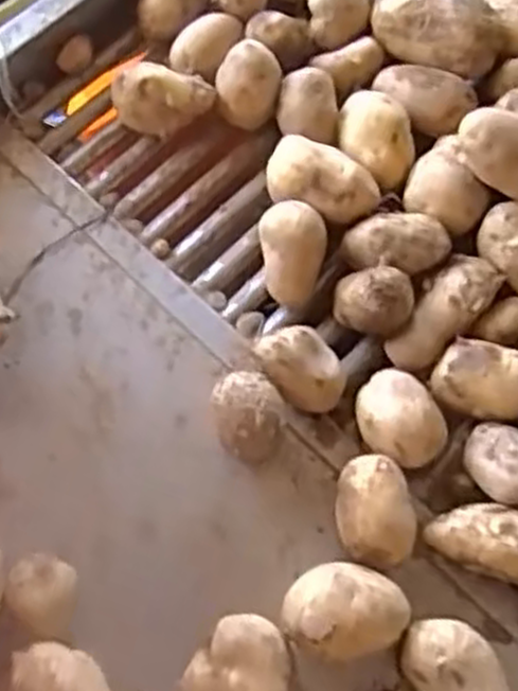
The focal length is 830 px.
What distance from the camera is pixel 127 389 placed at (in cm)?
62.9

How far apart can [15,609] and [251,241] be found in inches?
12.42

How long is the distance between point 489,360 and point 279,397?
151 mm

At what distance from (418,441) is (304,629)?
14.1 centimetres

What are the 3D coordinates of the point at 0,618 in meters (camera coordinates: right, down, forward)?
(-0.166, 0.173, 0.547)

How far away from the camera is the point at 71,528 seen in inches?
23.87

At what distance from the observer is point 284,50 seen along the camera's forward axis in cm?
69.6

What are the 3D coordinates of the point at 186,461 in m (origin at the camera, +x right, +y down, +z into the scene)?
(-0.053, 0.083, 0.616)

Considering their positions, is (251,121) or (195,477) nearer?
(195,477)

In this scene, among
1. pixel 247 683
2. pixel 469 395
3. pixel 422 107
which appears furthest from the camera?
pixel 422 107

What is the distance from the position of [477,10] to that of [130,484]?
0.47 meters

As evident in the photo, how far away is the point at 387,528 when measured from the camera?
556mm

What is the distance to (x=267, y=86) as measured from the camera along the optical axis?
0.67 meters

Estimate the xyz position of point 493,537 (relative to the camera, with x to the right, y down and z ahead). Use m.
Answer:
(0.149, 0.121, 0.565)

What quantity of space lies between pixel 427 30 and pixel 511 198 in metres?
0.16

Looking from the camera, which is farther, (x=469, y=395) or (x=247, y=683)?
(x=469, y=395)

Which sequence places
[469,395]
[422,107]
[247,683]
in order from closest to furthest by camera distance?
[247,683] < [469,395] < [422,107]

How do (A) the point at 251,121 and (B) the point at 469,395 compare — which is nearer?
(B) the point at 469,395

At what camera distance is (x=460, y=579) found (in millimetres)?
601

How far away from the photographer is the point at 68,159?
27.39 inches

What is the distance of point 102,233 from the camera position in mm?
661

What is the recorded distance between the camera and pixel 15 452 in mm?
613

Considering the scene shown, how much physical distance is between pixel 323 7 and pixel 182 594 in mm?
484
